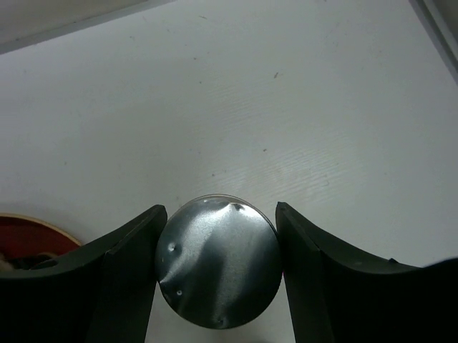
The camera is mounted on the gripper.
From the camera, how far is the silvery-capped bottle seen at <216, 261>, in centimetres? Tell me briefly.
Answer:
The estimated depth of the silvery-capped bottle seen at <216, 261> from the camera is 10.9 centimetres.
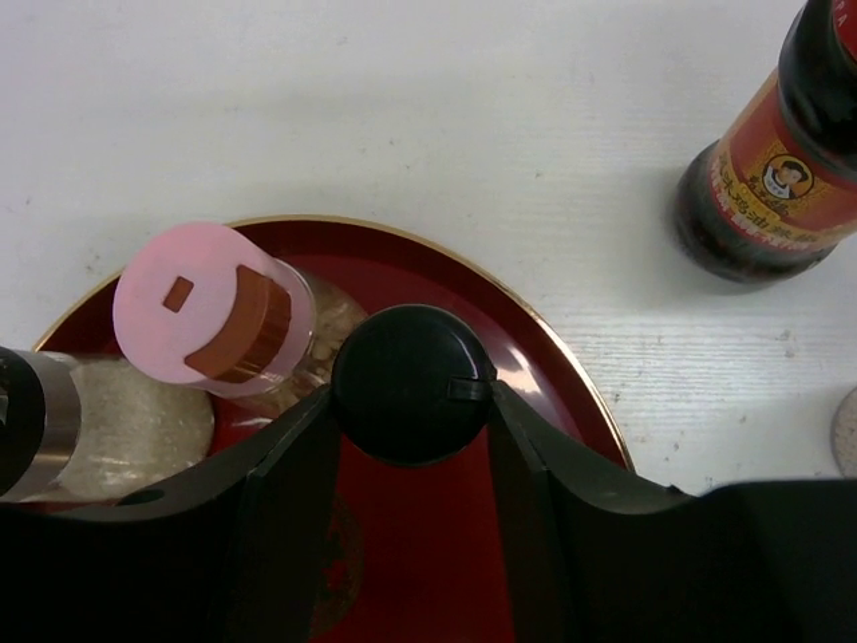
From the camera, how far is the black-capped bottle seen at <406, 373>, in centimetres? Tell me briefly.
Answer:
The estimated depth of the black-capped bottle seen at <406, 373> from the camera is 13.1 centimetres.
